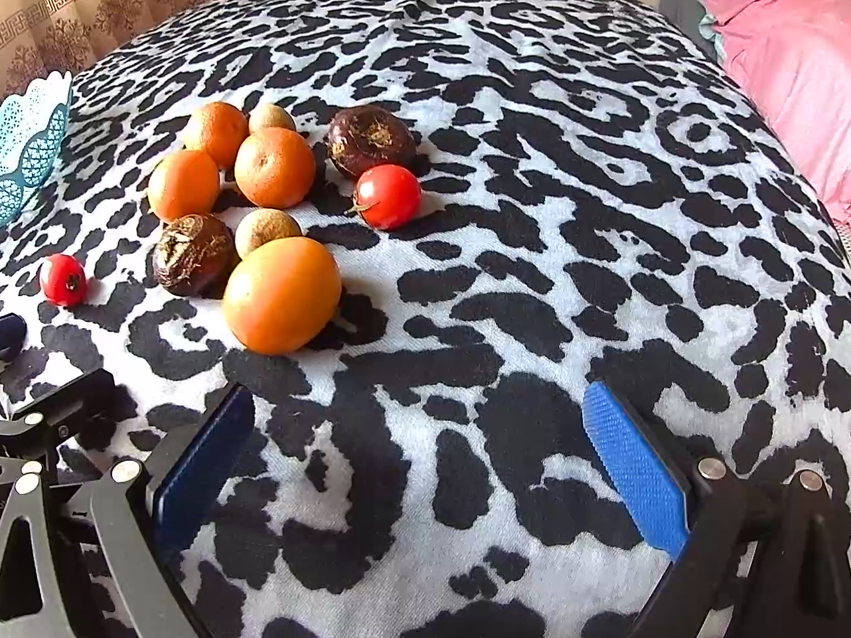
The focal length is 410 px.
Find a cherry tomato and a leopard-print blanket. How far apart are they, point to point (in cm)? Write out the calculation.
Cherry tomato: at (386, 192), depth ≈ 16.4 cm
Leopard-print blanket: at (419, 522), depth ≈ 10.4 cm
Offset in the image plane ≈ 10.6 cm
Depth offset = 16.4 − 10.4 = 6.0 cm
Total distance = √(offset in the image plane² + depth offset²) = √(10.6² + 6.0²) = 12.2 cm
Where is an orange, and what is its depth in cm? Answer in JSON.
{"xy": [282, 291], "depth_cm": 12.7}
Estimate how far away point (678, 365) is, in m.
0.127
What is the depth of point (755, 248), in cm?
15.3
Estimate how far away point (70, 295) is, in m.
0.156
